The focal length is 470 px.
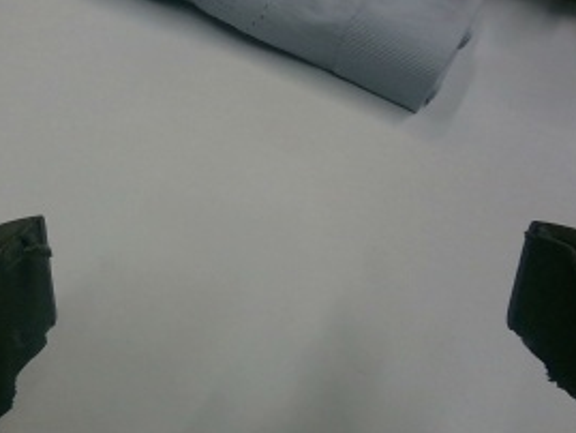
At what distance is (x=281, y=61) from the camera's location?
28.4 centimetres

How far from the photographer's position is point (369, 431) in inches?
5.88

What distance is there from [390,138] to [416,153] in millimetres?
15

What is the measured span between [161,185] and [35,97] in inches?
3.49

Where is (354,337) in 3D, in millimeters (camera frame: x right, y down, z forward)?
(23, 44, 171)

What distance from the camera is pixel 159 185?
0.201m

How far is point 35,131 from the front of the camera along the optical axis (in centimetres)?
20.8

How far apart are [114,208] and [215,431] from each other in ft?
0.321

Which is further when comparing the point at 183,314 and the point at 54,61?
the point at 54,61

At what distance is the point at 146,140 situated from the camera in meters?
0.218

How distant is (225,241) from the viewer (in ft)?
0.616

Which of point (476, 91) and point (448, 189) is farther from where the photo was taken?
point (476, 91)

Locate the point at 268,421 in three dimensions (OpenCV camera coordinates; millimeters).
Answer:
(-6, 64, 145)

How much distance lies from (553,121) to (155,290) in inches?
9.90

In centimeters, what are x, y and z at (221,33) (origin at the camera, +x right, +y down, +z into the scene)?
(-4.3, -11.7, 29.3)

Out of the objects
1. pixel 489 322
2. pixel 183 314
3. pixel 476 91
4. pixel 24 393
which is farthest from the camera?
pixel 476 91

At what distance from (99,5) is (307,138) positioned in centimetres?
17.2

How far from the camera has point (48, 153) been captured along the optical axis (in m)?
0.201

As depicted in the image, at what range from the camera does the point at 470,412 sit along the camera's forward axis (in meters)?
0.161

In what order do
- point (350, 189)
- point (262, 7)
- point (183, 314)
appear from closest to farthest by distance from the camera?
point (183, 314) < point (350, 189) < point (262, 7)

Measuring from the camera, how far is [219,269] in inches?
7.03

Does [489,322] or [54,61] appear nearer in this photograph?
[489,322]

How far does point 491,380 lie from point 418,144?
4.95 inches
